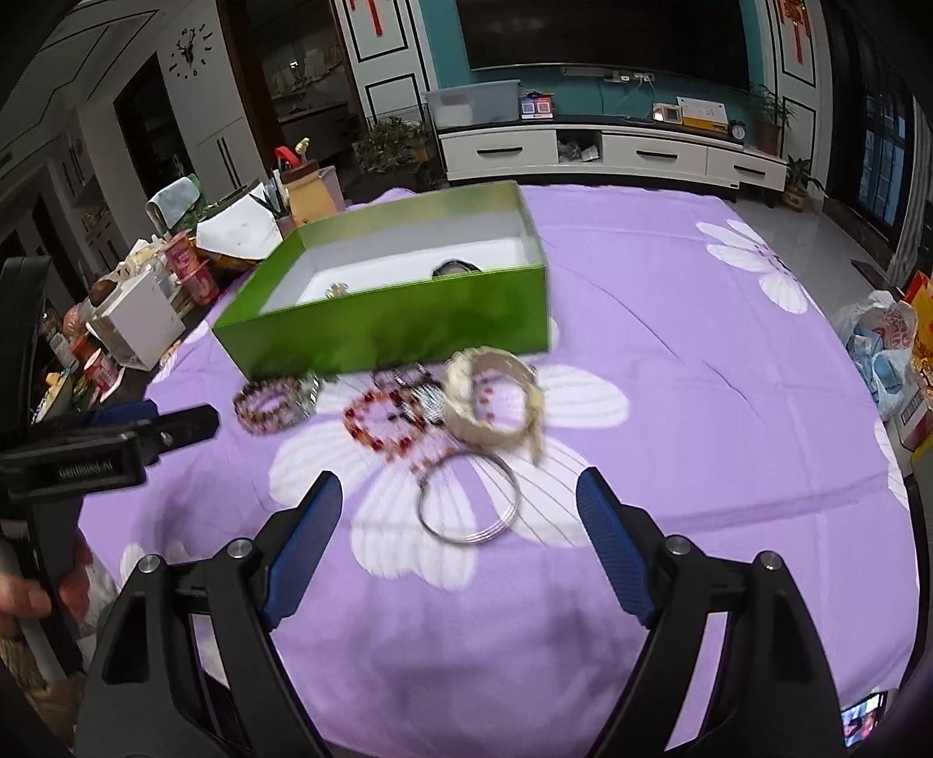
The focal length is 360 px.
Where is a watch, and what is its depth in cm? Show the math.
Pixel: (461, 422)
Endpoints: (443, 405), (544, 406)
Apparent size = sqrt((544 - 443)^2 + (406 - 405)^2) = 101 px
Real size: about 5.9 cm
Depth = focal length * real size / apparent size = 360 * 5.9 / 101 = 21.0 cm
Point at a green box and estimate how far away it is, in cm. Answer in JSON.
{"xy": [280, 327], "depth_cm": 24.8}
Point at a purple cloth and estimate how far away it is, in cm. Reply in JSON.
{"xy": [694, 375], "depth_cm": 22.2}
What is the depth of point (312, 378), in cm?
27.9
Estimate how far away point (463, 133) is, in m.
1.510
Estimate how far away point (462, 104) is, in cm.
142.2
